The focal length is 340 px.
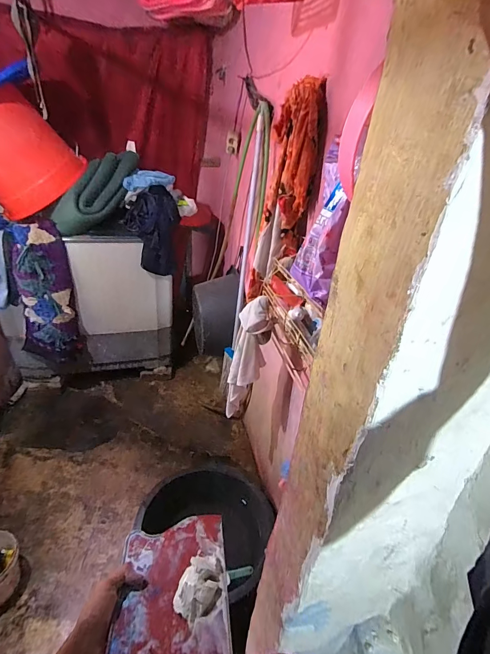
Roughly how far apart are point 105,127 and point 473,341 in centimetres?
216.6

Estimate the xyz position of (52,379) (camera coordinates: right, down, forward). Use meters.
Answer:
(-1.160, 0.315, 2.066)

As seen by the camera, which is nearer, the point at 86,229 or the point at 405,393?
the point at 405,393

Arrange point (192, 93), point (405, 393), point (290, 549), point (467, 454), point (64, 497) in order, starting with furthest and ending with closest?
point (192, 93), point (64, 497), point (290, 549), point (467, 454), point (405, 393)

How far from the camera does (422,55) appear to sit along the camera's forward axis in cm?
24.9

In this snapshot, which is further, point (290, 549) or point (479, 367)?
point (290, 549)

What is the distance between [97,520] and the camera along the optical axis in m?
1.56

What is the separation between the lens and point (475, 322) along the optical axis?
12.09 inches

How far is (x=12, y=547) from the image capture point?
4.370ft

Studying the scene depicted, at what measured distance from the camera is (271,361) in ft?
4.74

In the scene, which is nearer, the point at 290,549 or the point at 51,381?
the point at 290,549

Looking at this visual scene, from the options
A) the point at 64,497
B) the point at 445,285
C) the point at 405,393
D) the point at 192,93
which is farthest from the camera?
the point at 192,93

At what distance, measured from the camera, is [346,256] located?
373 millimetres

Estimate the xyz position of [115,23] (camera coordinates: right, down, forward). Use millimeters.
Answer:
(-676, -1588, 1792)

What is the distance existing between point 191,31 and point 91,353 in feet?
6.04

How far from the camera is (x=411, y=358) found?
1.040 feet

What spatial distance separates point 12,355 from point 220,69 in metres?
1.96

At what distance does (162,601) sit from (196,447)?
155.4 cm

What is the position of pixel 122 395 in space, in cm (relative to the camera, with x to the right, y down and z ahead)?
(-79.8, 44.5, 223.2)

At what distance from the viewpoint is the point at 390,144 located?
292 millimetres

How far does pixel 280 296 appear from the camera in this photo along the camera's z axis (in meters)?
1.04

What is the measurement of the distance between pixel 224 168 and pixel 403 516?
215.4 centimetres

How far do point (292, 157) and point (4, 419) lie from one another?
2.06 m
